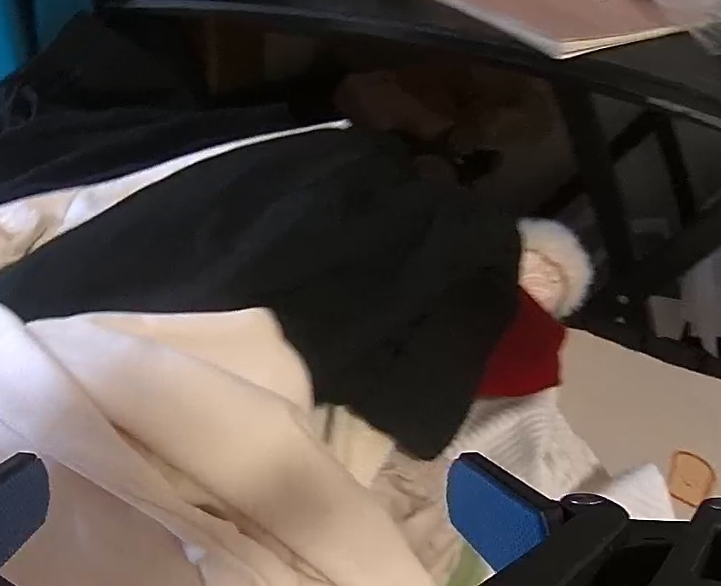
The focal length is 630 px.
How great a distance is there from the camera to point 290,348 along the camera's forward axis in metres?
0.32

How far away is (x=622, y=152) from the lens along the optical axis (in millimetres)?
940

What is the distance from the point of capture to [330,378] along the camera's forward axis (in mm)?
319

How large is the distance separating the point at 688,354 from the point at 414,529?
1.058 ft

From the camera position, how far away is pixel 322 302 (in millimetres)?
333

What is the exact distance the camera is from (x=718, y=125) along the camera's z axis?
39.6 cm

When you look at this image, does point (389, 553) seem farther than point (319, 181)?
No

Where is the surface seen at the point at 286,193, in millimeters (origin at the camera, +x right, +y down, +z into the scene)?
(-43, -59, 374)

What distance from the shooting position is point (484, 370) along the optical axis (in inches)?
14.84

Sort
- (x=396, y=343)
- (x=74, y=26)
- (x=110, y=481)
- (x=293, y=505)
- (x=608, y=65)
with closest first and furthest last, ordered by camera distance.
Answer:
(x=110, y=481) → (x=293, y=505) → (x=396, y=343) → (x=608, y=65) → (x=74, y=26)

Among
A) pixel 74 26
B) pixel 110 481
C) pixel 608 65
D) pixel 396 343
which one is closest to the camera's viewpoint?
pixel 110 481

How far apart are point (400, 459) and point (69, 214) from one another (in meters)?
0.27

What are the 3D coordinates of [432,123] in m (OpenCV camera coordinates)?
(0.111, -0.245, 0.914)

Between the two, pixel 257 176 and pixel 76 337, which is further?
pixel 257 176

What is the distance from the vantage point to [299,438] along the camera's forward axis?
272 mm

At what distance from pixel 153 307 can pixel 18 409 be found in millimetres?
102

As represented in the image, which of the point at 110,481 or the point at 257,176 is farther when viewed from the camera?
the point at 257,176

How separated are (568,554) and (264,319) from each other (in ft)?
0.83

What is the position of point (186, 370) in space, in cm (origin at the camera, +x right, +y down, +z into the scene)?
(-7.5, 3.4, 26.9)

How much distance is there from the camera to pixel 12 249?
34.9 cm

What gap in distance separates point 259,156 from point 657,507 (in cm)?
33.5

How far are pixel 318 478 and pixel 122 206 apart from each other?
0.21m

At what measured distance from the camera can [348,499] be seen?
0.909 feet
